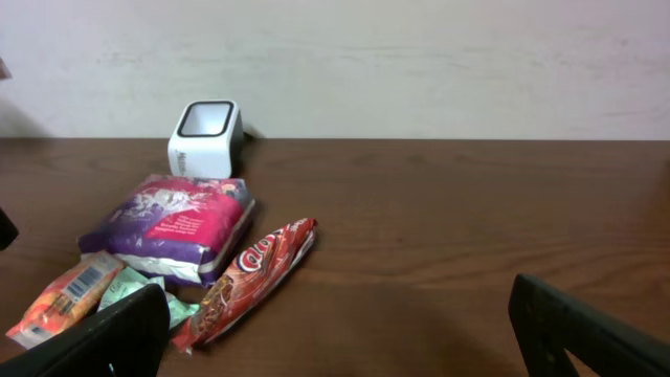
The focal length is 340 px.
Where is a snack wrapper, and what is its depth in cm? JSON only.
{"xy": [262, 265], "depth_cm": 30.0}
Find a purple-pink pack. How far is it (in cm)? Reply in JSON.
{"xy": [171, 231], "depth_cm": 30.1}
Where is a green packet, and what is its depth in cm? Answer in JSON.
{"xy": [129, 281], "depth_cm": 28.4}
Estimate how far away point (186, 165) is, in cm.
47.2
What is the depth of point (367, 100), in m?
0.572
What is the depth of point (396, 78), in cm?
55.0
